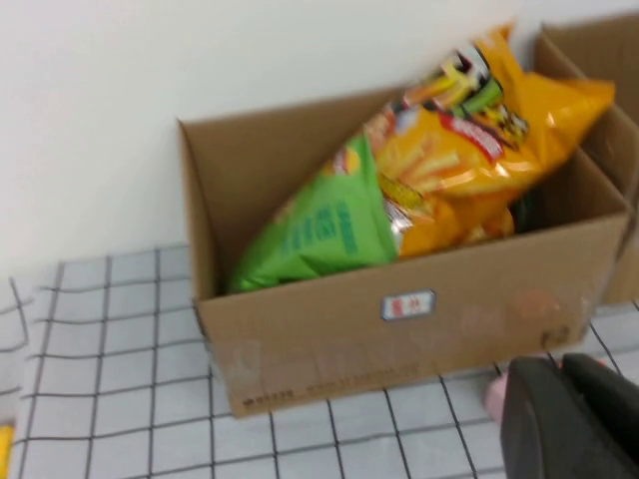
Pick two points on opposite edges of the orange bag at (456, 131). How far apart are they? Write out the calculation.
Actual size ≈ 13.3 cm
Opposite edges: (404, 91), (529, 188)
Size in pixels = √((529 − 404)² + (188 − 91)²) = 158 px
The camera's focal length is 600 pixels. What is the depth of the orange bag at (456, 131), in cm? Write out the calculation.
Distance from the camera = focal length × actual size / size in pixels = 600 × 13.3 / 158 = 50.5 cm
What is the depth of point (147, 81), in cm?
51.9
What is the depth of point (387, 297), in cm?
41.6
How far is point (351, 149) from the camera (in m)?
0.483
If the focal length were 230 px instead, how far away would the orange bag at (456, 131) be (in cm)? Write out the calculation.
Distance from the camera = focal length × actual size / size in pixels = 230 × 13.3 / 158 = 19.4 cm
